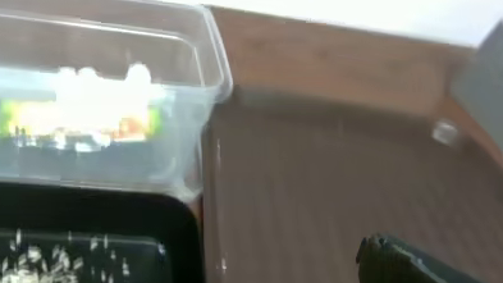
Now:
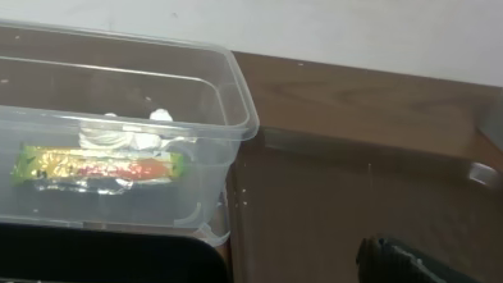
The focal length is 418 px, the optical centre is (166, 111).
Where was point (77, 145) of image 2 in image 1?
[55, 102]
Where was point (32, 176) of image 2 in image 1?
[10, 133]
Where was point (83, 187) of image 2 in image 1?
[61, 144]
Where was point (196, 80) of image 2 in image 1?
[174, 38]
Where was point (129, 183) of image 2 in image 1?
[107, 141]
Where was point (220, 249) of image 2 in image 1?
[193, 204]
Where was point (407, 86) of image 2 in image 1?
[384, 45]
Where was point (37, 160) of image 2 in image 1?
[15, 118]
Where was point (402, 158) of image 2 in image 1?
[372, 116]
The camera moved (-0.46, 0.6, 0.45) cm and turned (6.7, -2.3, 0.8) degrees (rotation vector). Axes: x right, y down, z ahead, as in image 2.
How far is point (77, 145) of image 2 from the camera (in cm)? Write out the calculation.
In image 1: (55, 102)
Lens distortion: small
Corrected for the turn = (55, 102) rotated by (-6.7, 2.3, -0.8) degrees = (73, 152)
Parallax in y = 152 - 145 = 7 px, too small to triangulate
Estimated depth ≈ 25.9 cm
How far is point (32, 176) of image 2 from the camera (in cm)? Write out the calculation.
In image 1: (10, 133)
Lens distortion: small
Corrected for the turn = (10, 133) rotated by (-6.7, 2.3, -0.8) degrees = (28, 184)
Parallax in y = 184 - 176 = 8 px, too small to triangulate
Estimated depth ≈ 27.4 cm
